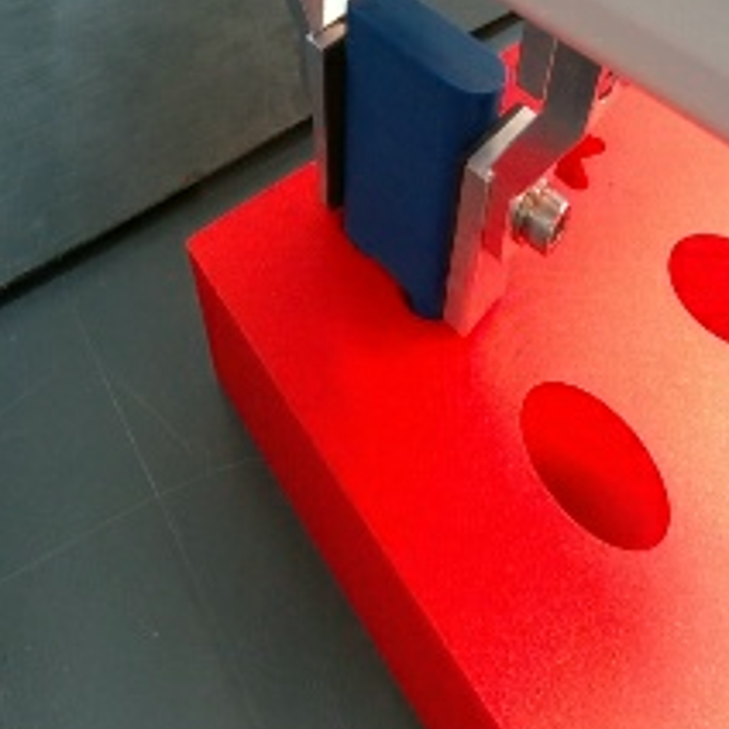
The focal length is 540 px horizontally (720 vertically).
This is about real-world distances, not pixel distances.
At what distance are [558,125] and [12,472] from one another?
18.0 cm

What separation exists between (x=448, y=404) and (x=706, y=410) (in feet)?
0.212

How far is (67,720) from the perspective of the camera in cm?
14.2

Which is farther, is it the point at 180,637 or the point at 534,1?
the point at 180,637

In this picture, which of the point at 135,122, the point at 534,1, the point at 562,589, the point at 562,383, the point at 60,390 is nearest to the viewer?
the point at 534,1

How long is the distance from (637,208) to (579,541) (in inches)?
3.71

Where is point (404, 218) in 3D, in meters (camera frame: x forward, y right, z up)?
(0.131, 0.010, 0.027)

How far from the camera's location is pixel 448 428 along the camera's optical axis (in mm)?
129

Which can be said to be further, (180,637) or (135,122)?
(135,122)

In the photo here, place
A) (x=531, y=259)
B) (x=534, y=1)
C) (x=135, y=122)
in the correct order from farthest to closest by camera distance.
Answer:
(x=135, y=122)
(x=531, y=259)
(x=534, y=1)

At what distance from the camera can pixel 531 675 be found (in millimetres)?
103

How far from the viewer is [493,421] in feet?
0.427

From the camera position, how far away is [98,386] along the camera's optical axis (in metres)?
0.193

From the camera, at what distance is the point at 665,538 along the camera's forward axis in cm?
11.7

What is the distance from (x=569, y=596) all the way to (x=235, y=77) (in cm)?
21.7

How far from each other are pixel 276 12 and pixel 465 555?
219 millimetres

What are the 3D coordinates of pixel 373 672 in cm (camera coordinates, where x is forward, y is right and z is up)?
(14.9, 0.2, -6.3)

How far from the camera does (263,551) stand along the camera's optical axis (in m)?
0.165

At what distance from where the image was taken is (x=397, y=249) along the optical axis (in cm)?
13.9

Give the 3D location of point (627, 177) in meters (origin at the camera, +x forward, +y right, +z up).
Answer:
(0.176, 0.088, 0.047)

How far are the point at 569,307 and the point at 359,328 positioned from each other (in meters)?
0.058

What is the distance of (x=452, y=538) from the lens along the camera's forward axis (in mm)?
116

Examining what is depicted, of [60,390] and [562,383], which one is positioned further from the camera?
[60,390]
